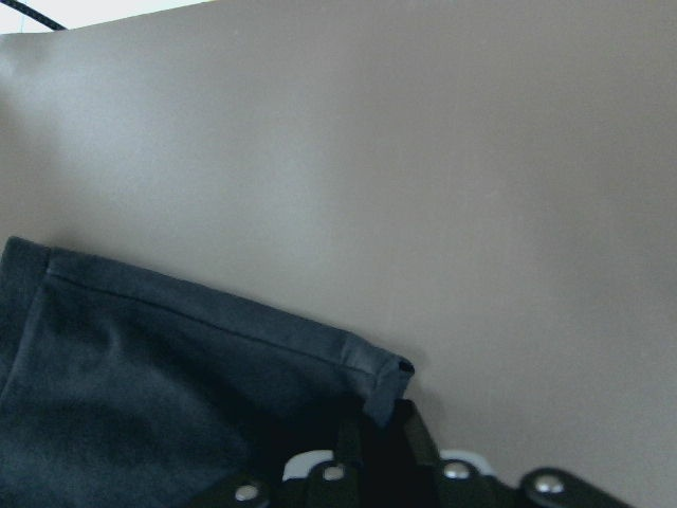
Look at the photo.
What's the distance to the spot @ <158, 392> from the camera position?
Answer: 17.1 centimetres
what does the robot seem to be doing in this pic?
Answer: it looks like it's grasping or handling a dark blue cloth, maybe to fold it.
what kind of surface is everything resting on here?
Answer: a plain, pale greyish-beige tabletop
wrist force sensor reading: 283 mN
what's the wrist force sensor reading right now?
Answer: the wrist force sensor reads 283 mN.
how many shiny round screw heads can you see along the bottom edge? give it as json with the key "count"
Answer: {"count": 4}
